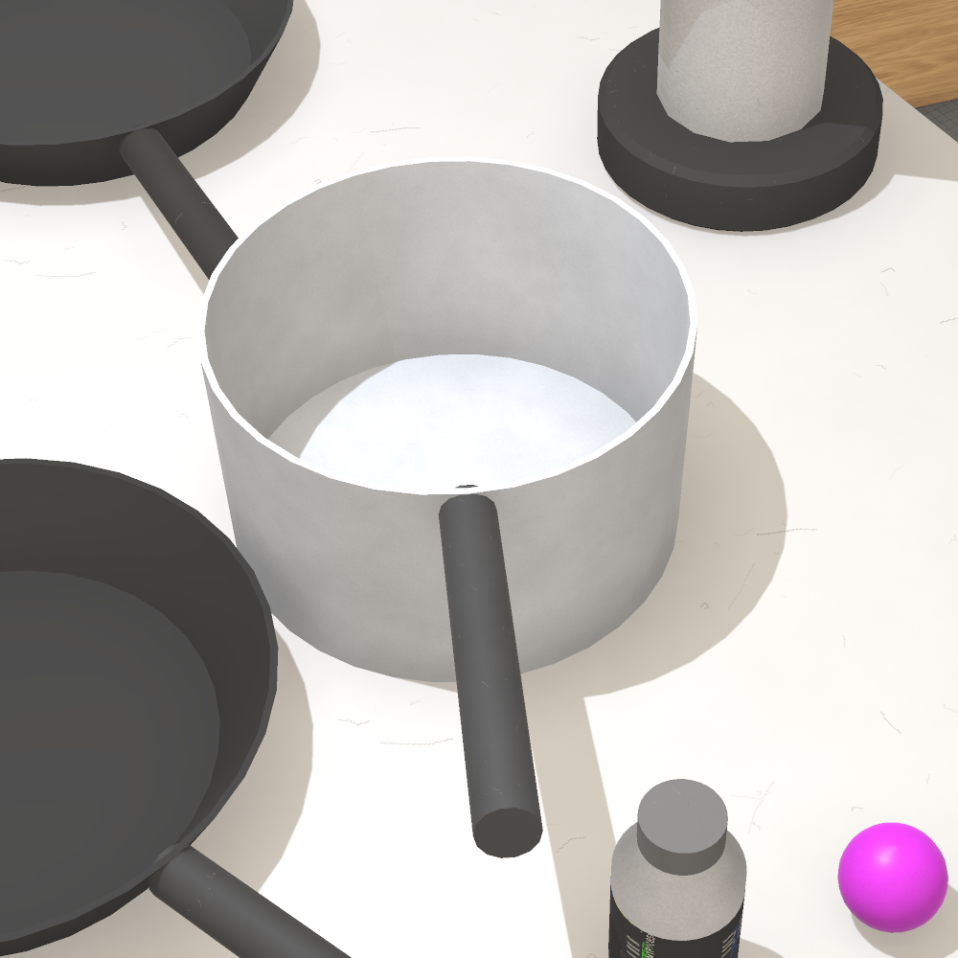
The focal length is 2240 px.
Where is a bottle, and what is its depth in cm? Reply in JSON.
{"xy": [677, 878], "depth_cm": 74.8}
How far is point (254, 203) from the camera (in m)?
1.128
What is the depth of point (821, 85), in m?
1.100
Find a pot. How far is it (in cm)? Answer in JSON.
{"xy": [451, 388], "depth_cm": 102.7}
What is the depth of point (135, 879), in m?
0.798
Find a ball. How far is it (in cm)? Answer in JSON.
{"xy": [893, 878], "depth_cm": 80.2}
